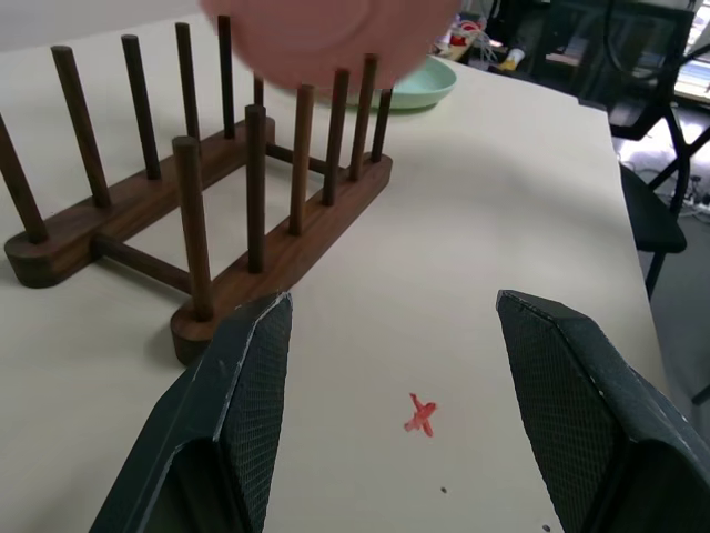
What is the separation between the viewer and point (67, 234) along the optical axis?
0.697 feet

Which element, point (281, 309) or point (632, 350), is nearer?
point (281, 309)

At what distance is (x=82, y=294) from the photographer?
20.5 cm

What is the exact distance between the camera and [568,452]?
0.237 ft

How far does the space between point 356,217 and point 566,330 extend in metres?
0.225

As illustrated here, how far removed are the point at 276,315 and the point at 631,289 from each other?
0.268 m

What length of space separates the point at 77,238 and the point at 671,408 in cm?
23.8

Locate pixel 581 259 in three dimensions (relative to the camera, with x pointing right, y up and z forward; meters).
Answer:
(0.154, 0.006, 0.295)

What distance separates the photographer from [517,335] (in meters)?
0.095

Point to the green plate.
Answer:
(418,89)

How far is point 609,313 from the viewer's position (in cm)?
25.3

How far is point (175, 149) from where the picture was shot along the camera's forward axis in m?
0.132

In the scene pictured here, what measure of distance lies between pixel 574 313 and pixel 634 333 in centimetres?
20.1

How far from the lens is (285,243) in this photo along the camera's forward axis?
9.07 inches

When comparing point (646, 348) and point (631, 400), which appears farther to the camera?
point (646, 348)

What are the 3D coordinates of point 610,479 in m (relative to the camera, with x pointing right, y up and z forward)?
(0.036, -0.030, 0.062)

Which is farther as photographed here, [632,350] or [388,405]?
[632,350]

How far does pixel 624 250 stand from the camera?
0.313m
